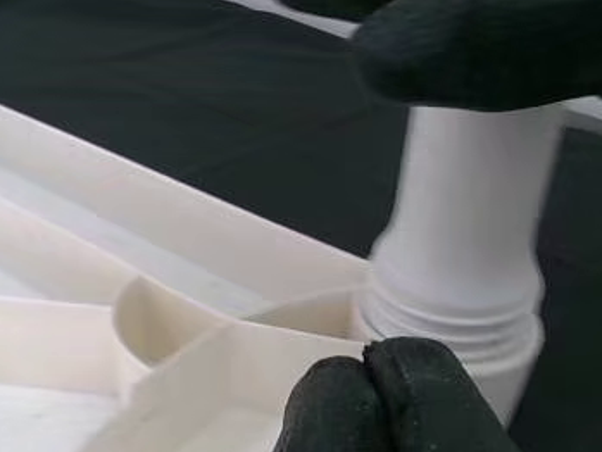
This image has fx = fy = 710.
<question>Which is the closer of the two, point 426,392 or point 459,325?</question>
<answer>Point 426,392.</answer>
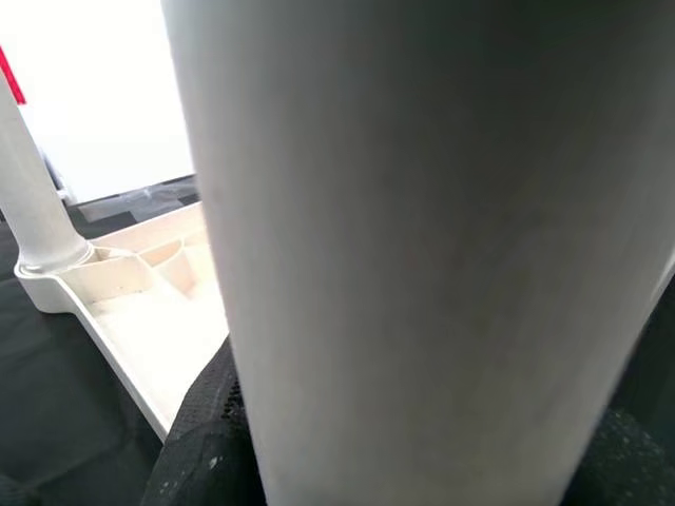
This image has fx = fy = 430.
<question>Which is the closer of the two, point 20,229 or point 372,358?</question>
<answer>Point 372,358.</answer>
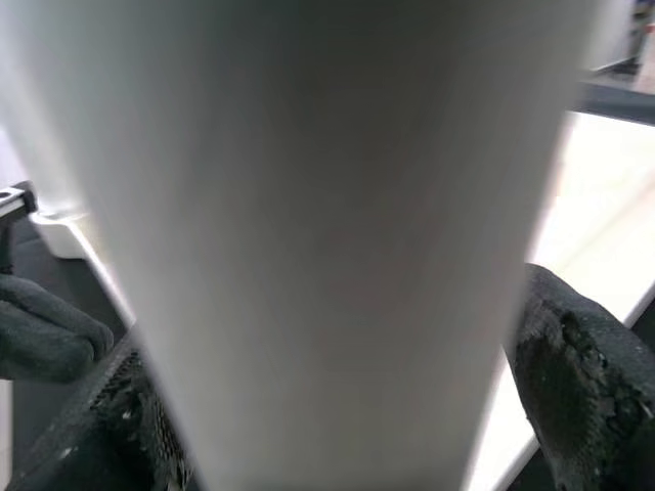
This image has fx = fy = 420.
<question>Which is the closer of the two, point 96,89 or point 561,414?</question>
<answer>Point 96,89.</answer>
